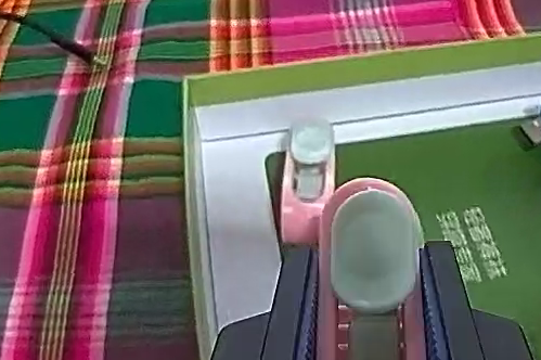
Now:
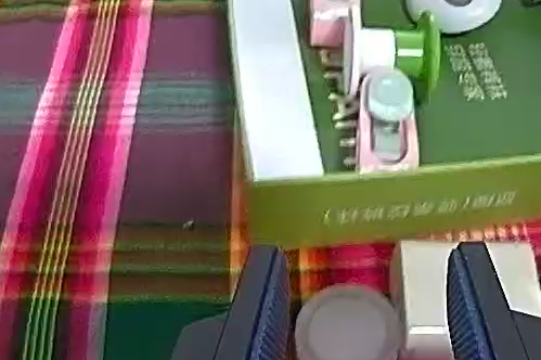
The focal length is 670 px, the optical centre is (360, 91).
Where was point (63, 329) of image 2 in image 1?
out of view
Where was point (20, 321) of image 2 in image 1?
out of view
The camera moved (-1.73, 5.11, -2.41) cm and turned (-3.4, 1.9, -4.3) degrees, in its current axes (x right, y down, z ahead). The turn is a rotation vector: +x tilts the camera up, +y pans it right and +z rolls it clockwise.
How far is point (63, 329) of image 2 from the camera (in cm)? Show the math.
In image 1: out of view, so can't triangulate
Depth by eye ≈ 16.9 cm
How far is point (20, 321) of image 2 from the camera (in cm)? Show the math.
In image 1: out of view, so can't triangulate
Depth by eye ≈ 16.8 cm
